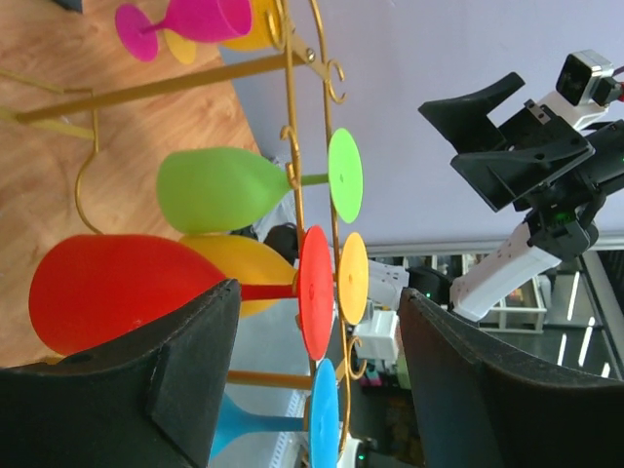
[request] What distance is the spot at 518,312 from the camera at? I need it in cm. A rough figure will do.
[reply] Close to 410 cm.
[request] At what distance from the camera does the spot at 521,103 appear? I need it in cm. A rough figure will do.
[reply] I'd say 71 cm.
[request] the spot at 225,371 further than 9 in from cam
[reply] No
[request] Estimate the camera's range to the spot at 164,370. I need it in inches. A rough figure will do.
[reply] 3 in from the camera.
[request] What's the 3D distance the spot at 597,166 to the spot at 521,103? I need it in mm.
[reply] It's about 339 mm.
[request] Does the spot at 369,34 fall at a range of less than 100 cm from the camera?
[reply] Yes
